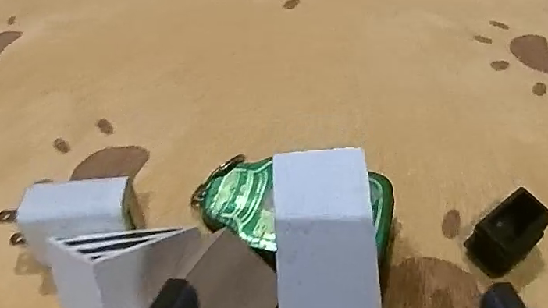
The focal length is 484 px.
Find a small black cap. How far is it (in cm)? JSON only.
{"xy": [506, 232], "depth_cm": 15.9}
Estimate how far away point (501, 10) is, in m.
0.30
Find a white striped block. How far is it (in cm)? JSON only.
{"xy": [109, 270], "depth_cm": 12.9}
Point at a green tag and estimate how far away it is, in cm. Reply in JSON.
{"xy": [242, 200], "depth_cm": 16.6}
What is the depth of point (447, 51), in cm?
26.5
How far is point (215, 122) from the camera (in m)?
0.22
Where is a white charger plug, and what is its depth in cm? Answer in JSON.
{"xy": [73, 209], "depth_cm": 14.7}
